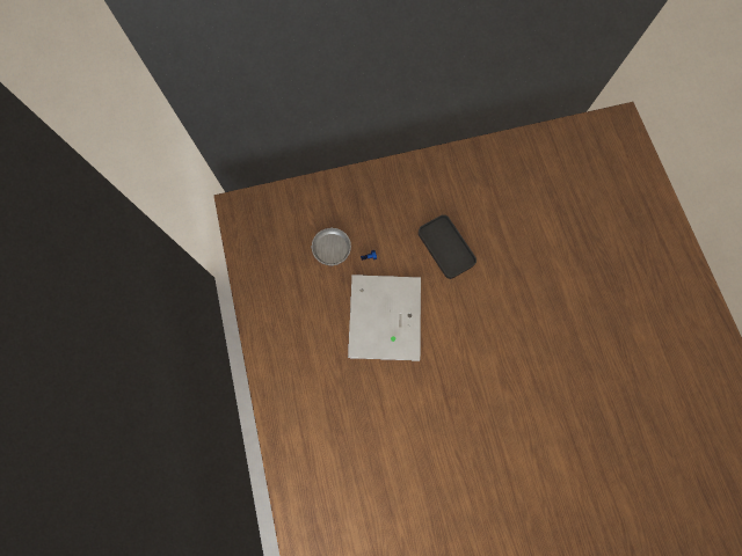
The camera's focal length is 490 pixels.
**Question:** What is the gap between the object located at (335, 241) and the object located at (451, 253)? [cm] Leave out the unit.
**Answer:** 16.3

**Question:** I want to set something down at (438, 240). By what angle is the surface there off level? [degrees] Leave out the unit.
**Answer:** 0

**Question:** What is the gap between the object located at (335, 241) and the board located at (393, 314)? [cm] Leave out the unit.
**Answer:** 3.7

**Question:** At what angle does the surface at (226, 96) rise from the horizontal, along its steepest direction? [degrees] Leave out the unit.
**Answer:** 90

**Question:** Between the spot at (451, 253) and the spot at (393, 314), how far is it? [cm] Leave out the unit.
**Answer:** 20.5

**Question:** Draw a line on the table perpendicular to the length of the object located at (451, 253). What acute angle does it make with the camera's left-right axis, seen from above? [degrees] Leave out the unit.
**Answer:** 33

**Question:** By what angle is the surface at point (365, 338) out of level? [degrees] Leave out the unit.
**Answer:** 0

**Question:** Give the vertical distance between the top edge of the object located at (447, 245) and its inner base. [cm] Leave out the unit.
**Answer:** 1.2

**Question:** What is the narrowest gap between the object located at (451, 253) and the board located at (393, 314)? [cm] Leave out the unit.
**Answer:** 5.3

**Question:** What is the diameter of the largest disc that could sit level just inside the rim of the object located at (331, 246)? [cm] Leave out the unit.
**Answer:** 8.7

